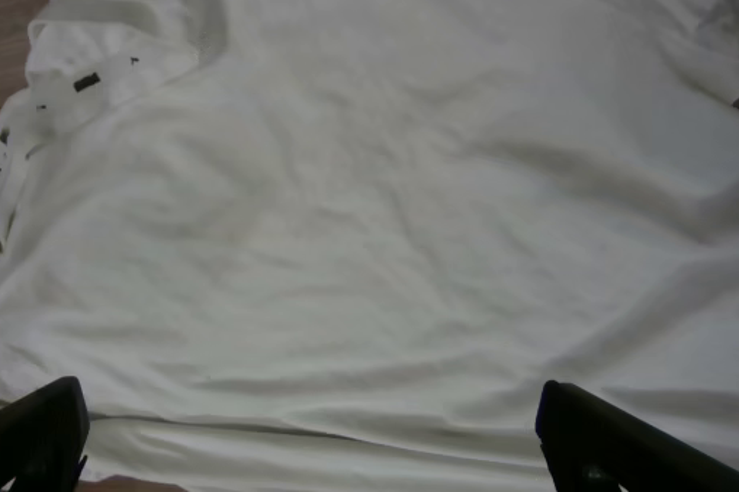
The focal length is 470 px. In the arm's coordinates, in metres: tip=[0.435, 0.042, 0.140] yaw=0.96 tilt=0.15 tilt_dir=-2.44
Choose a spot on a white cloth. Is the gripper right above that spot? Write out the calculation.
White cloth: at (399, 195)
Spot straight below the gripper: (366, 185)
Offset right in the picture ≈ 0.016 m
Offset up in the picture ≈ -0.004 m
Picture right, in the arm's axes = (cos(yaw), sin(yaw)) = (cos(0.96), sin(0.96)) = (0.574, 0.819)
Picture up, in the arm's axes = (-sin(yaw), cos(yaw)) = (-0.819, 0.574)
Move = offset right * picture right + offset up * picture up = 0.016 * (0.574, 0.819) + (-0.004) * (-0.819, 0.574) = (0.012, 0.011) m
Target = tip + move = (0.435, 0.042) + (0.012, 0.011) = (0.447, 0.053) m
Length of the move = sqrt(0.012^2 + 0.011^2) = 0.016 m
Lined up (within 0.02 m)? 0.016 < 0.02, so yes
